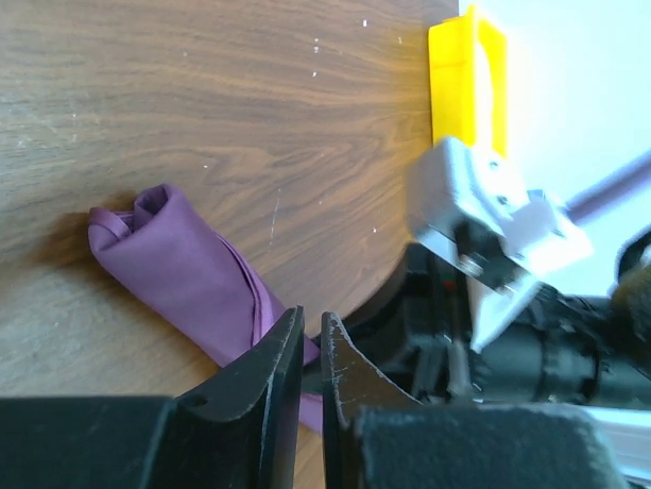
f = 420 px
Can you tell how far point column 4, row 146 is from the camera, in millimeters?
153
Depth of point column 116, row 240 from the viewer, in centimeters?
16.6
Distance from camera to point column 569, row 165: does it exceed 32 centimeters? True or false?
True
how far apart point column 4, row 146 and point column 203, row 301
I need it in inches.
3.8
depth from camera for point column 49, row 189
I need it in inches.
6.6
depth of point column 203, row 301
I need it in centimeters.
19.5
